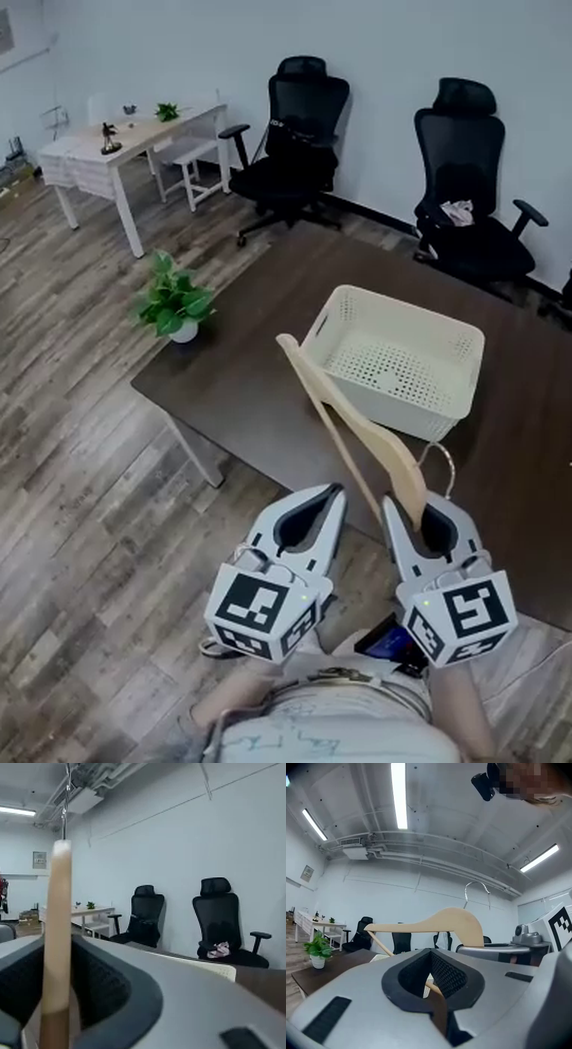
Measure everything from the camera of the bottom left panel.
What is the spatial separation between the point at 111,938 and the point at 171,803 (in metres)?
2.031

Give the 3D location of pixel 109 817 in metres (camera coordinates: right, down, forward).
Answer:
(-0.554, -1.742, 2.879)

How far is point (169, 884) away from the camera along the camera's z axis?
7.852 feet

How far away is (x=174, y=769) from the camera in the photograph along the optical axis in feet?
6.342

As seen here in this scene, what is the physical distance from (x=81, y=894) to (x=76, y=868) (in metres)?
0.731

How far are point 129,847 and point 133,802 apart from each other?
0.790m

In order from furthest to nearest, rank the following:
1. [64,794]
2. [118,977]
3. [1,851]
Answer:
1. [1,851]
2. [64,794]
3. [118,977]

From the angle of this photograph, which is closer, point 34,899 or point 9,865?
point 9,865

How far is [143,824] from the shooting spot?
2468 mm

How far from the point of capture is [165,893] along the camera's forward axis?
2.452 m

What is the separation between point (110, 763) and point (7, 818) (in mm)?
3273

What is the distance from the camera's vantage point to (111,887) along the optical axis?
10.167 ft

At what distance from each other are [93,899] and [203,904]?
93.11 inches

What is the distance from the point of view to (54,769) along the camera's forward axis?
196.6cm

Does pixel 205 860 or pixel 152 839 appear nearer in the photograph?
pixel 205 860

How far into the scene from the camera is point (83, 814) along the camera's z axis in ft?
11.228

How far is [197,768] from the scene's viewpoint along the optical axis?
1.756 metres

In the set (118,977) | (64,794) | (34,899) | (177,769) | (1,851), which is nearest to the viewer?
(118,977)

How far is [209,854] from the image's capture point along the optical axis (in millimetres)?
1988

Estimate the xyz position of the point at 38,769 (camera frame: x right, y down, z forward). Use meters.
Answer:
(-1.670, -2.462, 1.767)

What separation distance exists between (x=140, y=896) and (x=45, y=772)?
2.950 meters

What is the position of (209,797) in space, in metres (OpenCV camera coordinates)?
(0.922, -1.207, 1.798)
